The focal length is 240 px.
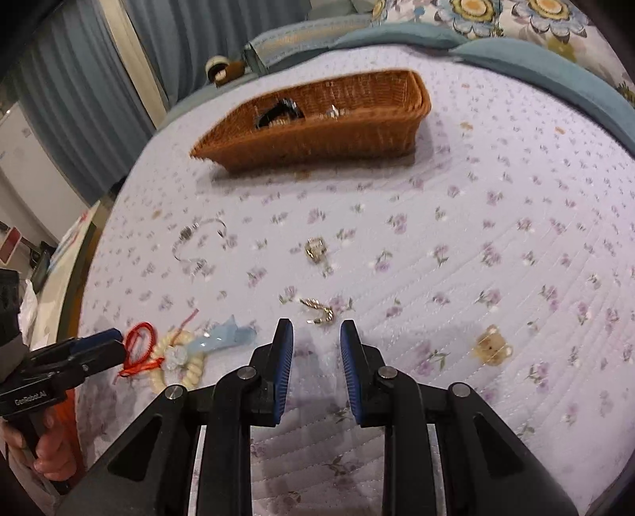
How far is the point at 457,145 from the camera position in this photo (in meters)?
0.21

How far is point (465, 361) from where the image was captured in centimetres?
10.2

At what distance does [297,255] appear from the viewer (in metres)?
0.18

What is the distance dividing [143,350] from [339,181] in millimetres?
236

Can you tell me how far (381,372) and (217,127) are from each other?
0.37m

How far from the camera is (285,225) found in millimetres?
206

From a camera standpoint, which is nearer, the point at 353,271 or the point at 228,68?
the point at 353,271

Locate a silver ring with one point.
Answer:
(316, 250)

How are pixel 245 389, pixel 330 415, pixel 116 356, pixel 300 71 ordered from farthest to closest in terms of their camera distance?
pixel 300 71 → pixel 116 356 → pixel 330 415 → pixel 245 389

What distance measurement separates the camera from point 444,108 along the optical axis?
0.28m

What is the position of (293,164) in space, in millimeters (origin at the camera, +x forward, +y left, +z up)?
(268, 27, 117)

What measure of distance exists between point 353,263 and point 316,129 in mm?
126

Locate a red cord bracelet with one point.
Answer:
[139,345]

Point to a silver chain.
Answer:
[186, 233]

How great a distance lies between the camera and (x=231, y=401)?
63 millimetres

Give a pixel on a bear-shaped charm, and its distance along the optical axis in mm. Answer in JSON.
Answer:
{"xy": [492, 349], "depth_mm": 100}

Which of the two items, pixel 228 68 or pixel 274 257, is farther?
pixel 228 68

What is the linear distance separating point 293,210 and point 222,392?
17.4cm

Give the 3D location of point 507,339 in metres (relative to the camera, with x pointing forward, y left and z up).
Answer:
(0.099, -0.106, -0.041)

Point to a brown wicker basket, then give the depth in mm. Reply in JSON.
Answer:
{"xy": [337, 139], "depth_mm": 211}

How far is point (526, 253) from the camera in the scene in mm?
123

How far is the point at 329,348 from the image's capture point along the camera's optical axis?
13.1 cm
